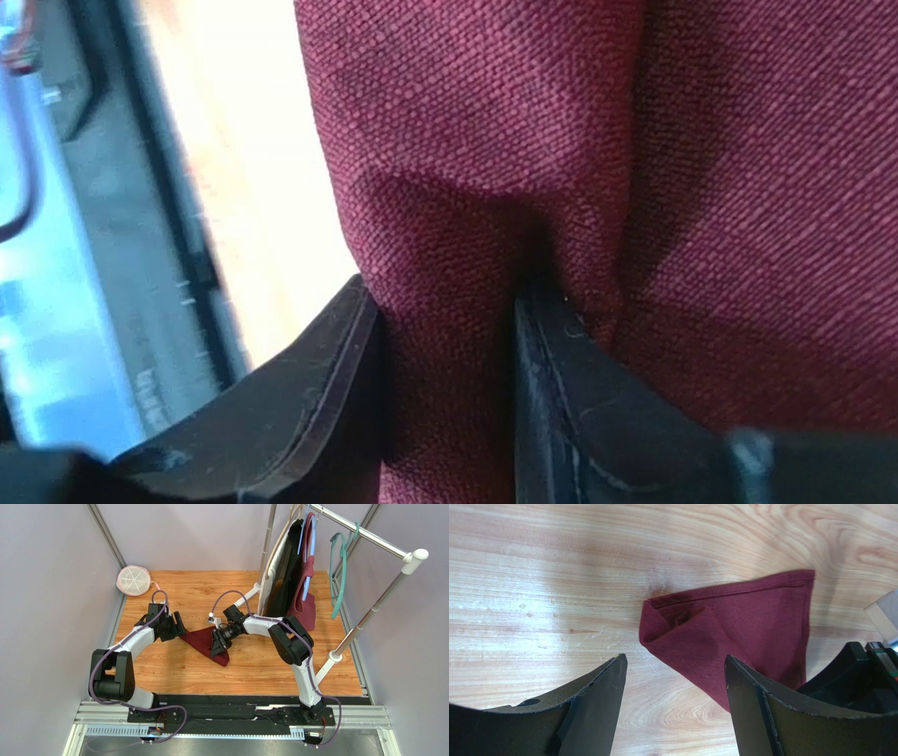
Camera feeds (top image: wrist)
The napkin at 889,57 sideways from the fingers: how far? -> That's 0.050m right.
From the camera, how far is the napkin at 889,57? -> Roughly 0.096m from the viewpoint.
